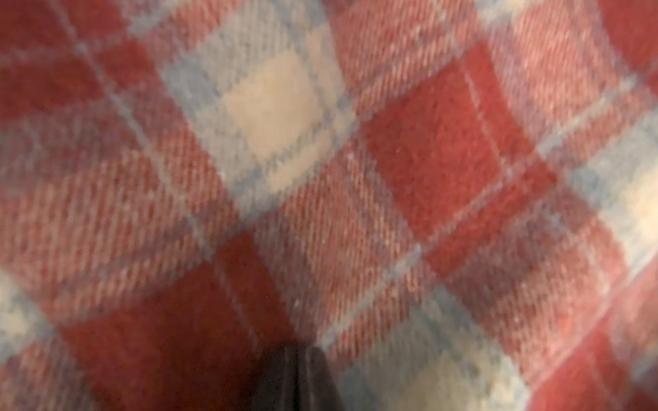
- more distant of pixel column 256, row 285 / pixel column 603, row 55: pixel column 603, row 55
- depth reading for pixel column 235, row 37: 3.1in
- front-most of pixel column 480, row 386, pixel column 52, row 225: pixel column 52, row 225
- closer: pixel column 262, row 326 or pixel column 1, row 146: pixel column 1, row 146
